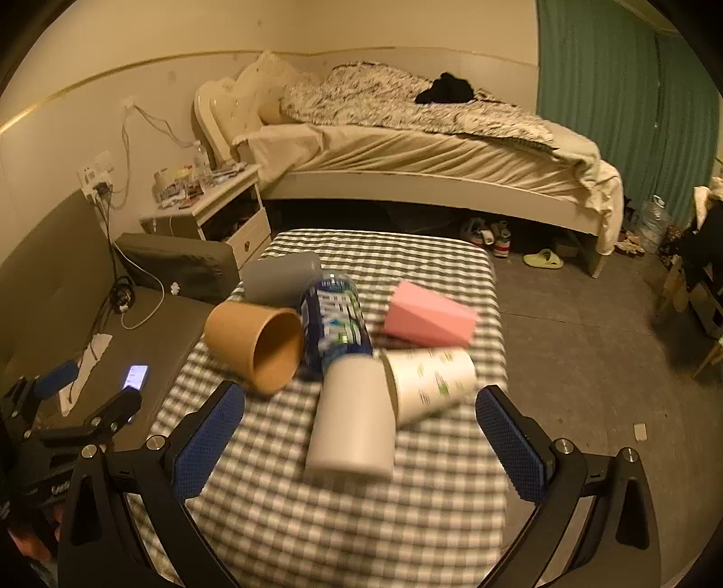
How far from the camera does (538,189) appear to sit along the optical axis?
3.134 feet

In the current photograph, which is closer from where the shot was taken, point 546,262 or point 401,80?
point 546,262

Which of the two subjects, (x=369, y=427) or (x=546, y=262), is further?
(x=546, y=262)

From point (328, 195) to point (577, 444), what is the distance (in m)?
1.411

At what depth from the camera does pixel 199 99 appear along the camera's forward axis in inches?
35.48

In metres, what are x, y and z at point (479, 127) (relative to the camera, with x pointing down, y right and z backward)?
(-0.719, 0.483, -0.894)

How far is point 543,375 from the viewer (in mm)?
792

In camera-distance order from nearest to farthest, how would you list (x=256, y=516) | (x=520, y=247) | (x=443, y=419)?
(x=256, y=516) → (x=443, y=419) → (x=520, y=247)

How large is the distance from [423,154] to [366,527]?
3.916 ft

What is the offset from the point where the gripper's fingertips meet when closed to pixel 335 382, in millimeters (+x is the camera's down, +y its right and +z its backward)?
(30, -22, -97)

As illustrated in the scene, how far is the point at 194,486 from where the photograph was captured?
0.200 ft

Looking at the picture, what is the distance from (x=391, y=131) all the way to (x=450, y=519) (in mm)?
1240

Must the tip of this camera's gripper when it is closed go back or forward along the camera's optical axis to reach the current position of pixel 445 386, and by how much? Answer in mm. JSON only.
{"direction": "forward", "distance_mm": 98}

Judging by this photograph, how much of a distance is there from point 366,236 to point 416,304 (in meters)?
0.237

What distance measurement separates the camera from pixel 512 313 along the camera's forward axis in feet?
3.285

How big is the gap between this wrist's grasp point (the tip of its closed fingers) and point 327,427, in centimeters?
9.3

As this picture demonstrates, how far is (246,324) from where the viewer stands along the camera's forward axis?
25.0 cm

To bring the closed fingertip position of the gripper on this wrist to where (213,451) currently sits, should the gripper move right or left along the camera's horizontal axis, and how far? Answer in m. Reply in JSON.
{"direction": "left", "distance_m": 0.052}

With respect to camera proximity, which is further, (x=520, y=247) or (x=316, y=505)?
(x=520, y=247)

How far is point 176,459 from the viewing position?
5.7 cm

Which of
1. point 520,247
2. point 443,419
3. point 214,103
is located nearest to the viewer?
point 443,419

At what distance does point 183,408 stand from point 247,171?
109.4 centimetres

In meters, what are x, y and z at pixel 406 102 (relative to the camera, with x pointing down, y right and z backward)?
(-1.112, 0.251, -1.236)

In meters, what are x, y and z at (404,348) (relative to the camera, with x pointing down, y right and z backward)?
(0.052, 0.051, -0.321)

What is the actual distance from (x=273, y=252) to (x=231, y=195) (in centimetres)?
74.5

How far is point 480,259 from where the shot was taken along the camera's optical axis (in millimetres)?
431

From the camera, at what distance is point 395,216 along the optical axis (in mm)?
1492
